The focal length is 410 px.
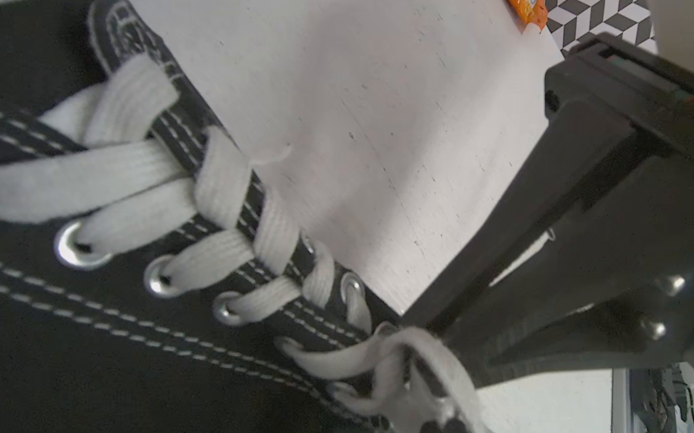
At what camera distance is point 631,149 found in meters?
0.09

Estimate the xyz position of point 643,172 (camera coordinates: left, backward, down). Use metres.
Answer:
(-0.069, -0.086, -0.010)

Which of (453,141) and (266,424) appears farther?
(453,141)

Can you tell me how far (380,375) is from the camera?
0.11m

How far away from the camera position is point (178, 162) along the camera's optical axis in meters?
0.10

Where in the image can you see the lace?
(442,361)

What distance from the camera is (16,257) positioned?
0.09m

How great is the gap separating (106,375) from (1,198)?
3.7 cm

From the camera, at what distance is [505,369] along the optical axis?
0.374 ft

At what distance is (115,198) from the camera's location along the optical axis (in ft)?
0.29

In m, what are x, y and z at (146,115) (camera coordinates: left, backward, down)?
(0.039, -0.091, -0.019)

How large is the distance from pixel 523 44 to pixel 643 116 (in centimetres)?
34.5

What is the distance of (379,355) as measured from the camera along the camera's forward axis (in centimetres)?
10.6

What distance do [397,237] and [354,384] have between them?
9.2 centimetres

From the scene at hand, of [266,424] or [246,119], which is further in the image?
[246,119]

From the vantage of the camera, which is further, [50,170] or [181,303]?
[181,303]

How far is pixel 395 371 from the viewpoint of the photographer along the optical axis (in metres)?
0.10

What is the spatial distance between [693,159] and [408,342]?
0.250 ft
